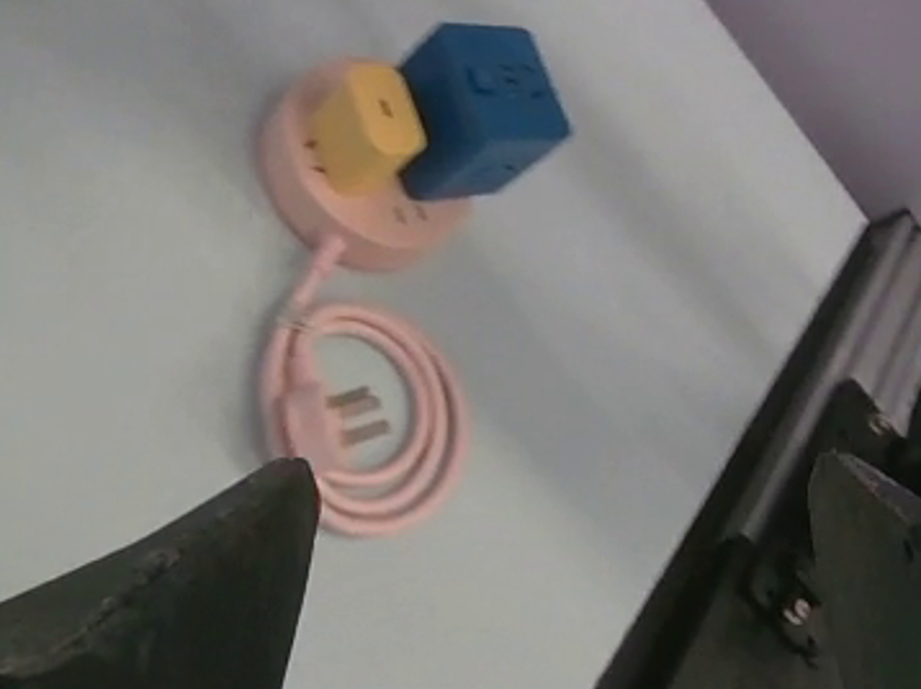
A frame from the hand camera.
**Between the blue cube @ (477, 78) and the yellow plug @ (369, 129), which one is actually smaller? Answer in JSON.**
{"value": "yellow plug"}

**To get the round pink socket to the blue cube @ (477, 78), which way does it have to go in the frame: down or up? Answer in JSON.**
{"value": "up"}

